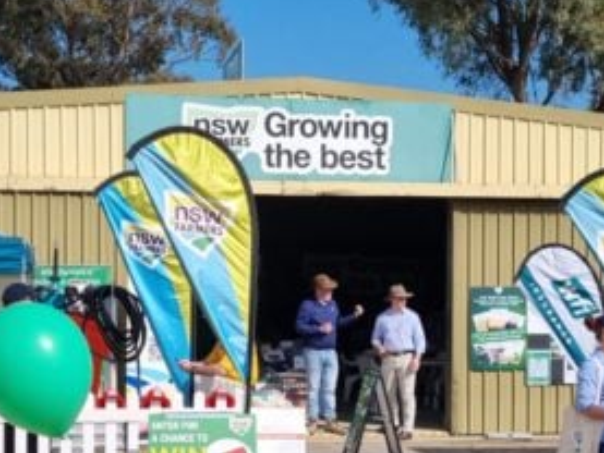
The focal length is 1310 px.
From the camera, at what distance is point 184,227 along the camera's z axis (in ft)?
28.6

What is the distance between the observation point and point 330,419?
51.7 feet

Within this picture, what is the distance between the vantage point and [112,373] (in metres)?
12.5

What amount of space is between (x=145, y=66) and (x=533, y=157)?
79.7ft

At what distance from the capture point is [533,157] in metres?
16.3

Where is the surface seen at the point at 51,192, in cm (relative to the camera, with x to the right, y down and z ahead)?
(-291, -39, 1522)

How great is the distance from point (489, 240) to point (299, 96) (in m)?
2.93

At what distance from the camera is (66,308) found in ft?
35.9

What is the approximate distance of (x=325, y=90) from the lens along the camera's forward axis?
51.8ft

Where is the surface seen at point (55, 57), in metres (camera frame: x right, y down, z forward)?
(-7.10, -4.85, 38.07)

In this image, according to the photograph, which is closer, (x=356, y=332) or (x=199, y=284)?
(x=199, y=284)

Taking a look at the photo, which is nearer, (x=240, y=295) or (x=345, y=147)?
(x=240, y=295)

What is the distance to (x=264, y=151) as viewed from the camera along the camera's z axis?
51.5ft

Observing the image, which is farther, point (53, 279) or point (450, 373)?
point (450, 373)

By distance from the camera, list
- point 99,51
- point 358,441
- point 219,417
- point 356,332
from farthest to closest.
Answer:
point 99,51
point 356,332
point 358,441
point 219,417

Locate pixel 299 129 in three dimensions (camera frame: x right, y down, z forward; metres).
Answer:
(-0.03, -1.15, 15.75)

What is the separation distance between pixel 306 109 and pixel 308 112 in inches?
1.5

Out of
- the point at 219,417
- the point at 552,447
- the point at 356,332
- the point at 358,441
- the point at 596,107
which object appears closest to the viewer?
the point at 219,417

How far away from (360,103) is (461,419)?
13.3ft

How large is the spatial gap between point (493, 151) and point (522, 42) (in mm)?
11319

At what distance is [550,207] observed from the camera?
16.3 meters

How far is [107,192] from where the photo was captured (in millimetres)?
9485

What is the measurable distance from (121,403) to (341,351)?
1232 cm
